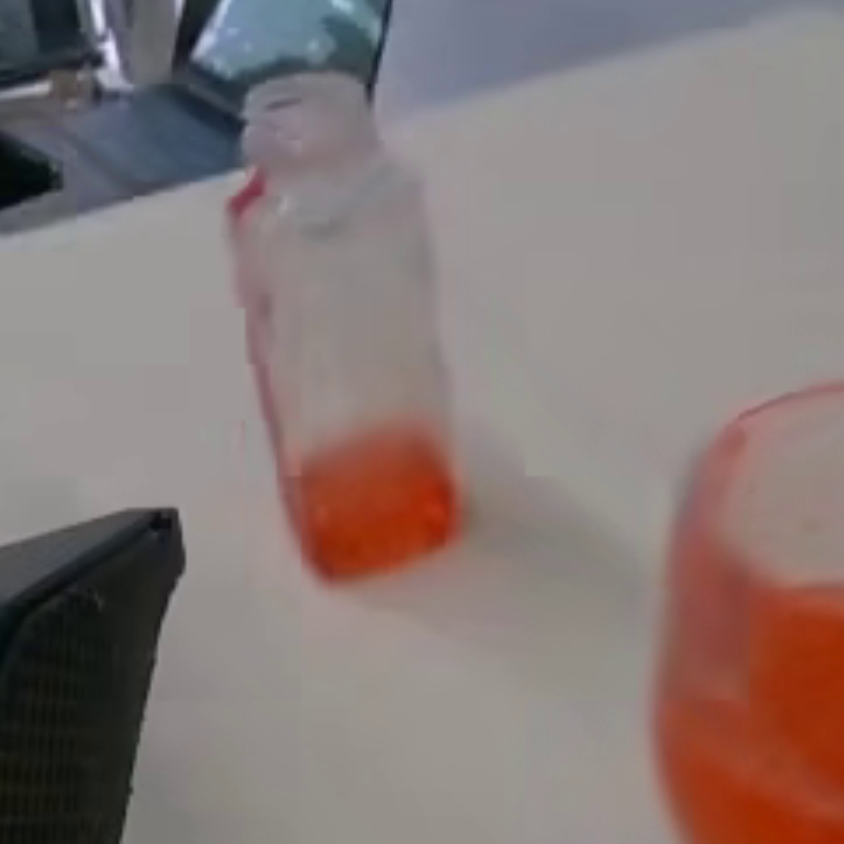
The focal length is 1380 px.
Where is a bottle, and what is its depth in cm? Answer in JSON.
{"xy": [327, 218], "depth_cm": 37.1}
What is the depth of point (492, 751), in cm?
39.0
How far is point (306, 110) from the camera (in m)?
0.368
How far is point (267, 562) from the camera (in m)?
0.468
